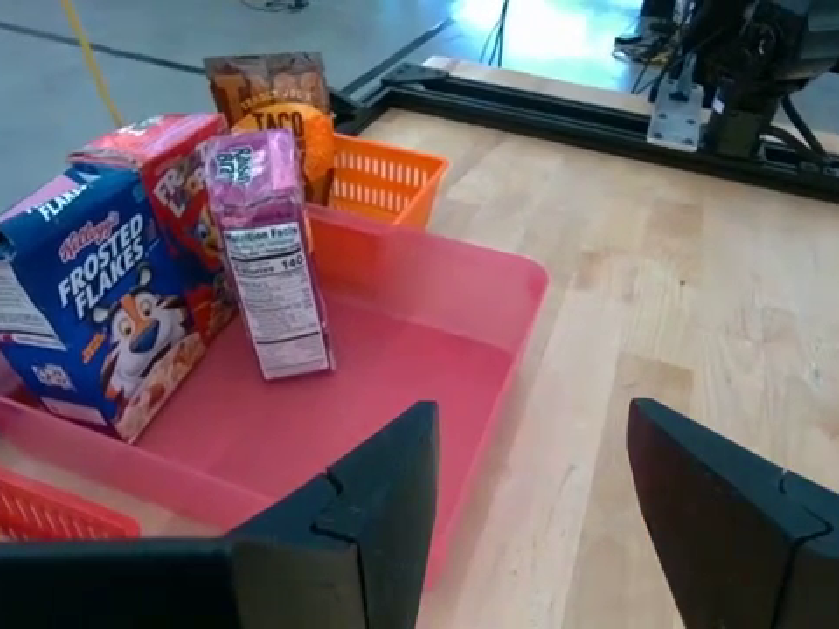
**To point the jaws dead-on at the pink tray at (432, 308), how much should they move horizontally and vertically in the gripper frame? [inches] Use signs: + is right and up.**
[-1.6, -2.5]

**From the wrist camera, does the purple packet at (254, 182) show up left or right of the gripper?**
left

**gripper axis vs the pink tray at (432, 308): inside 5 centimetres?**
no

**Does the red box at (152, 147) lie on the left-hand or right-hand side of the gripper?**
left

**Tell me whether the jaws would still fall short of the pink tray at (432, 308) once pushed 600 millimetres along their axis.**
no

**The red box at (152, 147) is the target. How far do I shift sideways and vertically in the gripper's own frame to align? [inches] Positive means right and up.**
[-6.7, 1.6]

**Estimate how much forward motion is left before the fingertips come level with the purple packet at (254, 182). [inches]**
6.6

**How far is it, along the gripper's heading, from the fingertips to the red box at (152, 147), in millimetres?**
190

